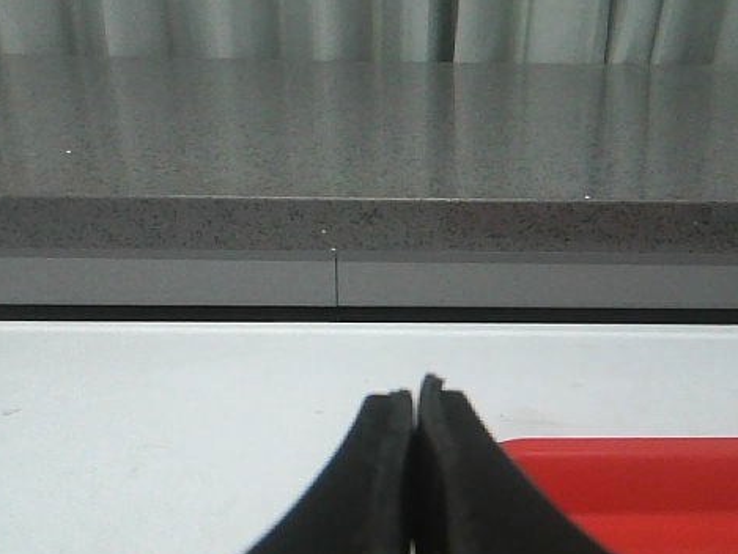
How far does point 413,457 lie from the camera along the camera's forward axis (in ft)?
0.361

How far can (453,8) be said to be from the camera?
1.086 metres

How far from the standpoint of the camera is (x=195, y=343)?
54.2 centimetres

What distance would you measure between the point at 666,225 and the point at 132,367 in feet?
1.213

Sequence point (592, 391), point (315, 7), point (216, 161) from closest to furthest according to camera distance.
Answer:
point (592, 391) → point (216, 161) → point (315, 7)

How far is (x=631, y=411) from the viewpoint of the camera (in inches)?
18.05

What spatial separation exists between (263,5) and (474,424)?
1.059m

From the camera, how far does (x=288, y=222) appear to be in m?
0.535

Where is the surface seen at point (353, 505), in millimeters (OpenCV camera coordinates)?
(-2, 25, 86)

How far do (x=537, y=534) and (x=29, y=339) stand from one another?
535mm

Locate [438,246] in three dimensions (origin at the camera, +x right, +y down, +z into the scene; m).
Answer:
(0.049, -0.022, 0.539)

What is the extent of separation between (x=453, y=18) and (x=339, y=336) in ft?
2.282

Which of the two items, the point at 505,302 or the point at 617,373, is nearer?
the point at 617,373

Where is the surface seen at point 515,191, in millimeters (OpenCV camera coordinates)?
(103, -60, 536)

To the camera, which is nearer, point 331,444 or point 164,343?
point 331,444

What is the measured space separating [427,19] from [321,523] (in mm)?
1065

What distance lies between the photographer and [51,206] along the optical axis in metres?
0.537

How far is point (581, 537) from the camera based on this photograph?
0.077 metres

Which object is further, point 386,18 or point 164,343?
point 386,18

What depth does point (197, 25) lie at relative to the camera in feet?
3.589

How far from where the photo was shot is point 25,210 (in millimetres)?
539

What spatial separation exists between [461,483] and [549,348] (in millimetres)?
455

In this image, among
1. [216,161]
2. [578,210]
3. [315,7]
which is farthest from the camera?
[315,7]
